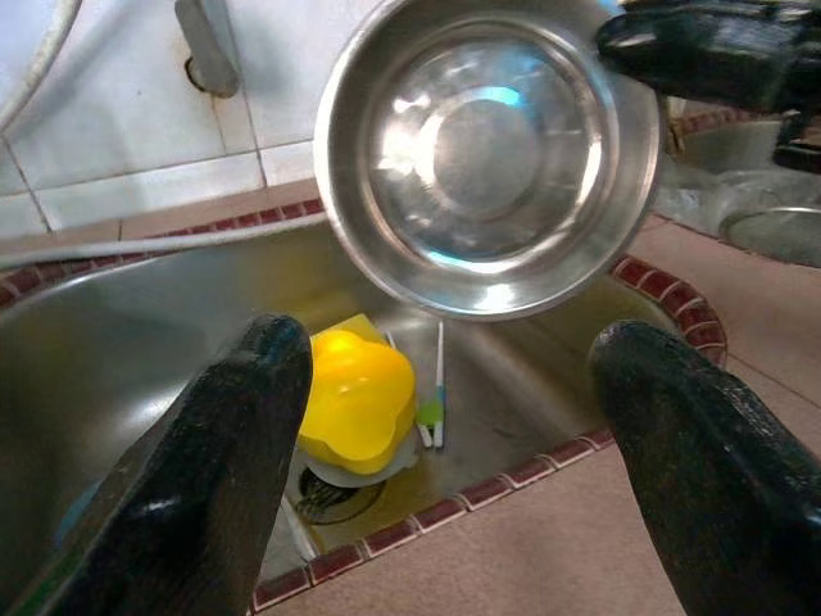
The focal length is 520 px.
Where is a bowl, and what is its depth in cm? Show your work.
Position in the image: (485, 159)
Edges: (314, 159), (658, 159)
Apparent size = 658 - 314 = 344 px
True size ≈ 14.0 cm
Depth = focal length × true size / apparent size = 520 × 14.0 / 344 = 21.2 cm
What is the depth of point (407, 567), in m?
0.174
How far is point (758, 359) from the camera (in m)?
0.252
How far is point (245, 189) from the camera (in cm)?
50.9
